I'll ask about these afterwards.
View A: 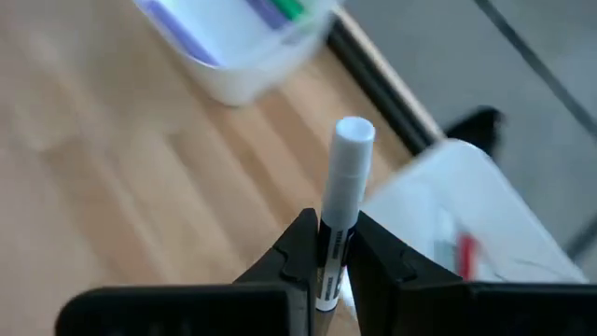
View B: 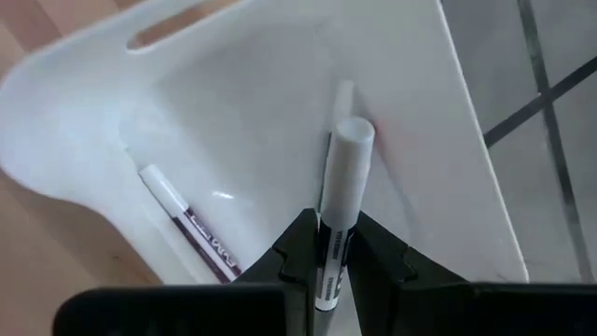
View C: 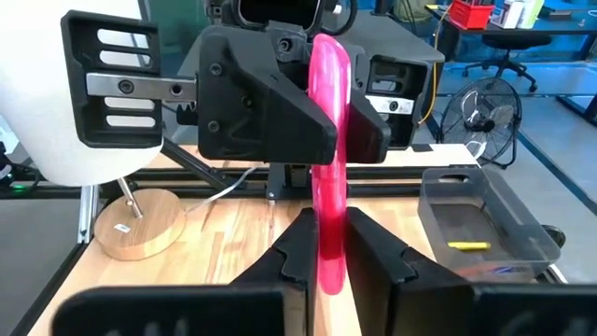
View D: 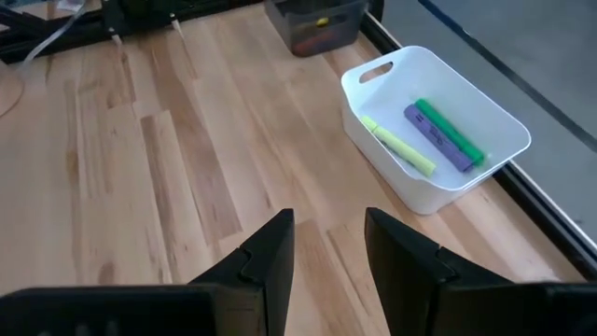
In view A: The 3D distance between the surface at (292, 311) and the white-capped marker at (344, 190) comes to 3.8 cm.
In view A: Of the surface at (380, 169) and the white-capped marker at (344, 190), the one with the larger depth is the surface at (380, 169).
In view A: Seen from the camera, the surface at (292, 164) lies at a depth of 27.5 cm.
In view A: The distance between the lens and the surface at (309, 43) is 26.7 cm.
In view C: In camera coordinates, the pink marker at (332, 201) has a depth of 9.6 cm.
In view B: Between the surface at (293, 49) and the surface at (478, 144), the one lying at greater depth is the surface at (293, 49).
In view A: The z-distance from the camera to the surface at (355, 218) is 8.7 cm.
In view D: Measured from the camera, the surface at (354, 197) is 37.6 cm away.
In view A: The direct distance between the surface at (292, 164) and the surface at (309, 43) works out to 10.9 cm.
